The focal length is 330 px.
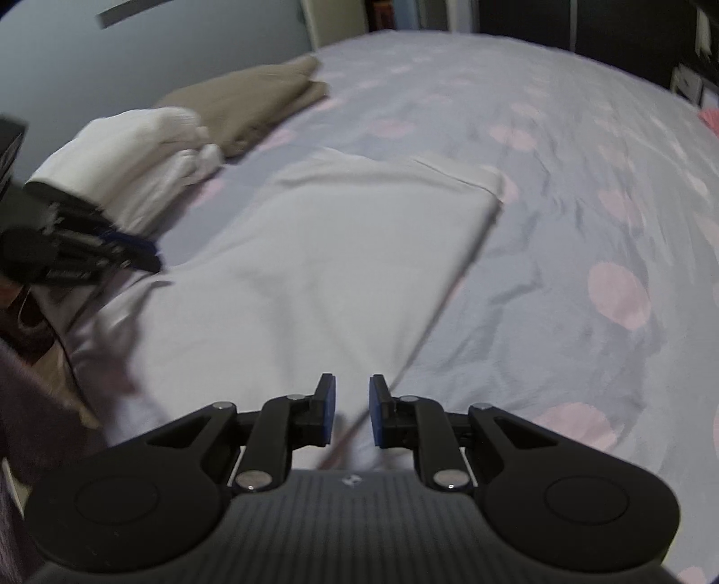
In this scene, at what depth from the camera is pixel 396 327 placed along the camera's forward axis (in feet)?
0.744

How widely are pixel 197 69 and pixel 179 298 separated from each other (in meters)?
1.702

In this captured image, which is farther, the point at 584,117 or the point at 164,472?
the point at 584,117

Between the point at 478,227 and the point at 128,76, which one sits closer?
the point at 478,227

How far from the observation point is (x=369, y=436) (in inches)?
7.39

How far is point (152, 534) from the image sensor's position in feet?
0.119

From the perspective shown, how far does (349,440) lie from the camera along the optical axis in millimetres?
188

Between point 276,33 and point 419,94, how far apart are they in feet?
5.441

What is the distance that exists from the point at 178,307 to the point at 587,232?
38.5 cm

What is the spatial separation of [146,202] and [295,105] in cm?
32.1

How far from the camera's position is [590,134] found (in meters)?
0.396

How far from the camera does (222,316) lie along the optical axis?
0.248 metres

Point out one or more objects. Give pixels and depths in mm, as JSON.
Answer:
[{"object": "white garment", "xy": [337, 251], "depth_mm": 272}]

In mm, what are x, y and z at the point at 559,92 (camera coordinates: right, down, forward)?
(447, -463, 523)

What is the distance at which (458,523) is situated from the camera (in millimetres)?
44

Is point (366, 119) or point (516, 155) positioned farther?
point (366, 119)

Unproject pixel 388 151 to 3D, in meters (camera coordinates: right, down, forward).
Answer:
(0.042, -0.190, 0.388)

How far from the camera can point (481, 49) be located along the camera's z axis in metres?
0.811
